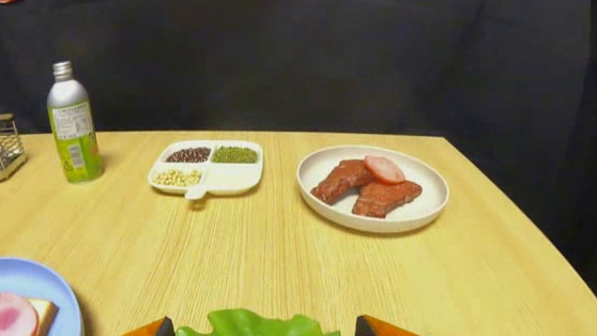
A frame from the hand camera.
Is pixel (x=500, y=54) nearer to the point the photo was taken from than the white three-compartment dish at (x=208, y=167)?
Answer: no
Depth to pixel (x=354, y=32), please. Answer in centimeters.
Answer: About 64.0cm.
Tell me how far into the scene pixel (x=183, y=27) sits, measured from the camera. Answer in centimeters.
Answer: 62.6cm from the camera.
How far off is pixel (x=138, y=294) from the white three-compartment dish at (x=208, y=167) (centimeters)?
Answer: Roughly 24.9cm.
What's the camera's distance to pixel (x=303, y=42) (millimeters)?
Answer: That's 650mm.
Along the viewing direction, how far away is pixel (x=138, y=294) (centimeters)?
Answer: Approximately 27.0cm.
